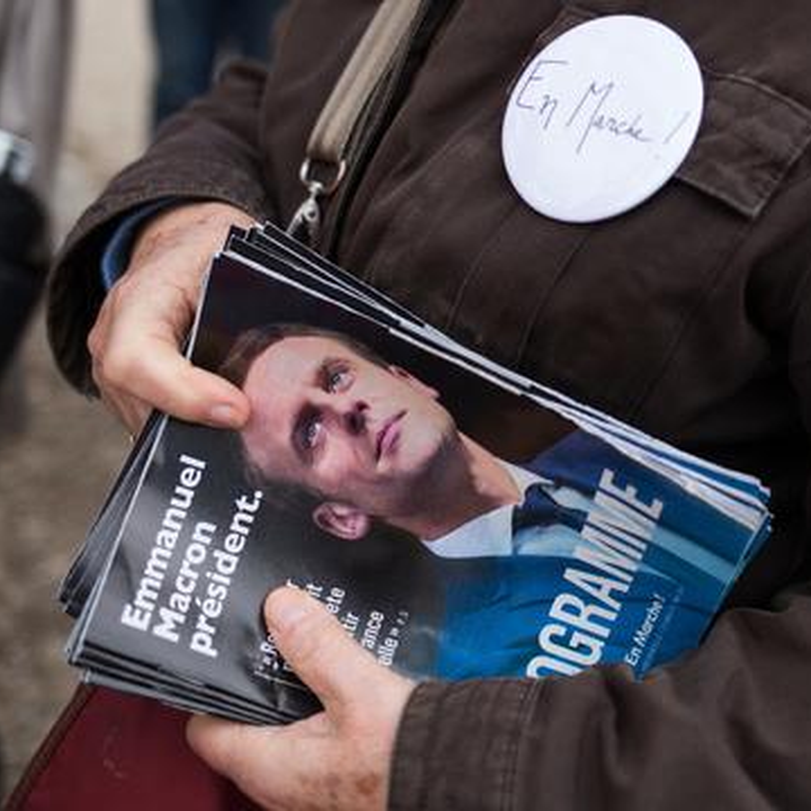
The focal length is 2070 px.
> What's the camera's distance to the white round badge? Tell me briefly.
Approximately 27.2 in.
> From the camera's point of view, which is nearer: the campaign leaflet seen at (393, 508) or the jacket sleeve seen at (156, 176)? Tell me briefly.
The campaign leaflet, by the look of it.
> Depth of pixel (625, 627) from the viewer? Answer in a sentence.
I'd say 27.4 in.
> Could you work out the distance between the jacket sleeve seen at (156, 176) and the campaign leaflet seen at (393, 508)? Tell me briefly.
Looks like 8.9 in.
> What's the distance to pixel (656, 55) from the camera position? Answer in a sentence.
It's about 27.3 in away.
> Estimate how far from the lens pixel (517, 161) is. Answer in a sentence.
The camera is 27.8 in from pixel (517, 161).
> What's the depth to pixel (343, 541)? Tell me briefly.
About 26.3 in.
